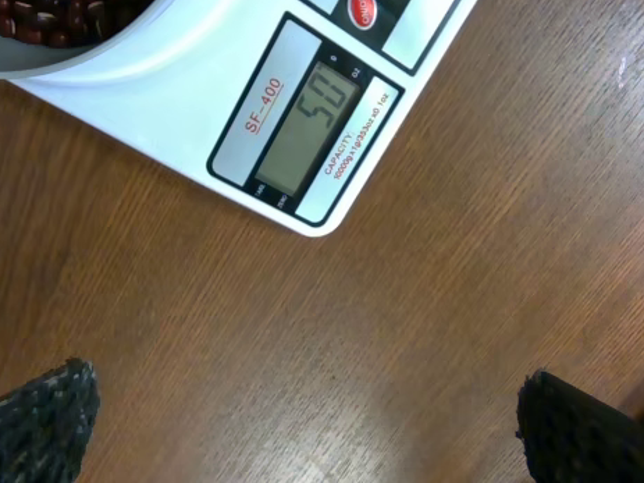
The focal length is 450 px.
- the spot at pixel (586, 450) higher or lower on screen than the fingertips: lower
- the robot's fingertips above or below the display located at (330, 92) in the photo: below
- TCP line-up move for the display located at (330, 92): 6 millimetres to the right; 44 millimetres up
